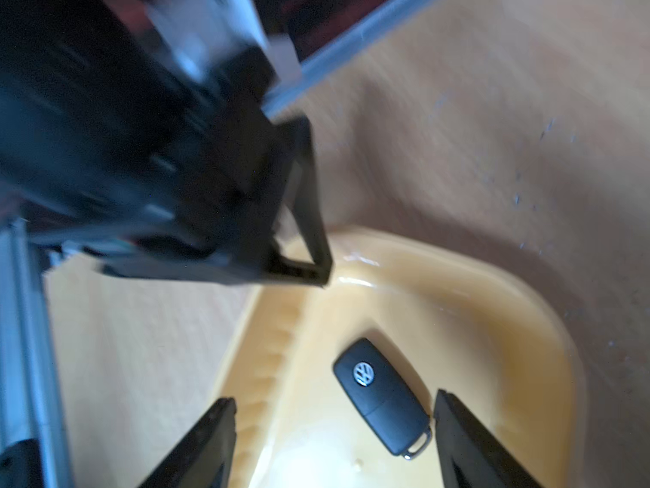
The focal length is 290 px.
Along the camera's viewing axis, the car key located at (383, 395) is 17.8 centimeters out.
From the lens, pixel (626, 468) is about 15.6 centimeters away.
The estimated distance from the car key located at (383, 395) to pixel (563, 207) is 17.8 centimeters.
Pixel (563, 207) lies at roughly 20.6 centimeters from the camera.
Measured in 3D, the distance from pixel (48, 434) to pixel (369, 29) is 47.2 centimeters.
